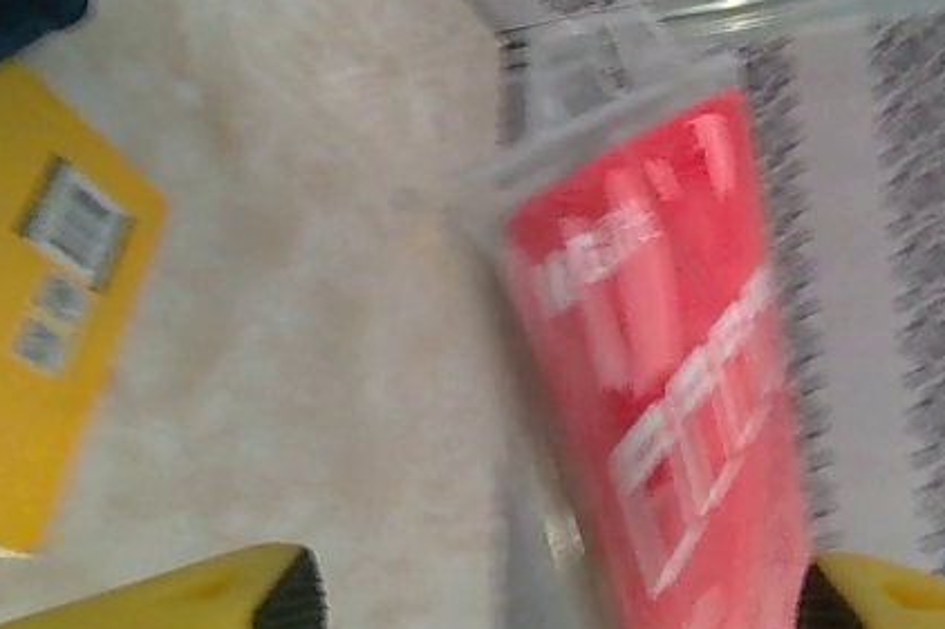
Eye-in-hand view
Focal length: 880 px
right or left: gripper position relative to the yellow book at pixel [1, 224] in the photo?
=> Right
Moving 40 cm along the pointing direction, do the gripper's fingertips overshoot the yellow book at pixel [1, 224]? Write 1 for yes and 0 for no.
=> 1
